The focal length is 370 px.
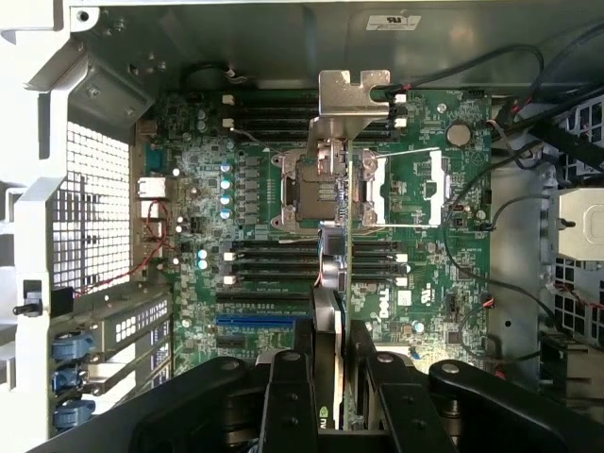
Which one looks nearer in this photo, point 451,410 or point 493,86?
point 451,410

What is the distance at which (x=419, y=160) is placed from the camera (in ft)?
1.070

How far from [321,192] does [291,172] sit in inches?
1.26

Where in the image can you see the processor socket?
(327, 184)

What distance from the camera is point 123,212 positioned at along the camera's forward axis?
0.959 feet

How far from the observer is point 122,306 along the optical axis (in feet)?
0.866

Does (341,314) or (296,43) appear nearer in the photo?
(341,314)

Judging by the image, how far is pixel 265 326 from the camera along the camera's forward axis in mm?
334

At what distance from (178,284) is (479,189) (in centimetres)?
28.2

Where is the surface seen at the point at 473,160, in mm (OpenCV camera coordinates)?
(151, -61, 324)

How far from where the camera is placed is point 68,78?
201 millimetres

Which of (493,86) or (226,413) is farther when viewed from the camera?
(493,86)

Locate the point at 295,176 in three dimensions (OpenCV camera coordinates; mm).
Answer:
(-5, -48, 329)

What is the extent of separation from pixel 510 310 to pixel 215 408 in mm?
326

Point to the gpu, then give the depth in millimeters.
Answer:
(346, 274), 148 millimeters

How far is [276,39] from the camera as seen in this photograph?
0.242 meters

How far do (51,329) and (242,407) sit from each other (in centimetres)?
15.0

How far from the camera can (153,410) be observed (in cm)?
8.1

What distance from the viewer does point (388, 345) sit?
32.5 centimetres
